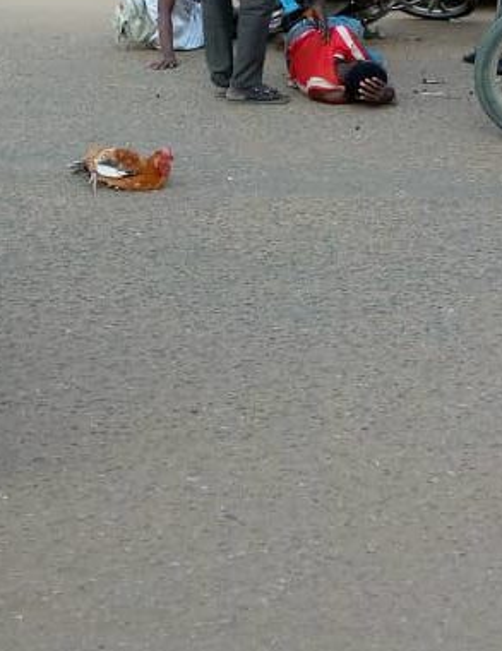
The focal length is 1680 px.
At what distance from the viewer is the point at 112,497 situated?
411 centimetres

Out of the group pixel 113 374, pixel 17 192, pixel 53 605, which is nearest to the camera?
pixel 53 605

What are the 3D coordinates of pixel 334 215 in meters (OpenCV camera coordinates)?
(0.33, -0.44, 6.66)

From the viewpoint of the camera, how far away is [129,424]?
4.55 metres

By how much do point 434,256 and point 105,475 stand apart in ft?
7.22

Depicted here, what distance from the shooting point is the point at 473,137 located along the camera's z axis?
800cm

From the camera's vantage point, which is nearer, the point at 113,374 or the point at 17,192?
the point at 113,374

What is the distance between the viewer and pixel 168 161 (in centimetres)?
709

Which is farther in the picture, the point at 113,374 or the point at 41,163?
the point at 41,163

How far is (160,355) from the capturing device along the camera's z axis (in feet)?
16.7

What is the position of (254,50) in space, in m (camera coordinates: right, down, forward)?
(0.02, -1.42, 8.62)

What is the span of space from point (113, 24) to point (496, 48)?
377 cm

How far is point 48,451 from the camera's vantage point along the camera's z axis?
173 inches

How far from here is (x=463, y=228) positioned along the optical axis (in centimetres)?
644

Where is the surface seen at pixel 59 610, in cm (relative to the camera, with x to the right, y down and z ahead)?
(-40, 59, 357)

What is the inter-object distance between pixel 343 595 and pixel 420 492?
558mm

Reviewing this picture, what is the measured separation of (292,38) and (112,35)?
2.36m

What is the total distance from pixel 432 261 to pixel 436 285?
11.6 inches

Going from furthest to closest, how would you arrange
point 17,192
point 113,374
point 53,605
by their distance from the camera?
point 17,192 → point 113,374 → point 53,605

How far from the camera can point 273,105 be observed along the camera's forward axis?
28.7 ft

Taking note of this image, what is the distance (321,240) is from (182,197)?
0.86 metres

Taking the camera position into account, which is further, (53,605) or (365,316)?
(365,316)
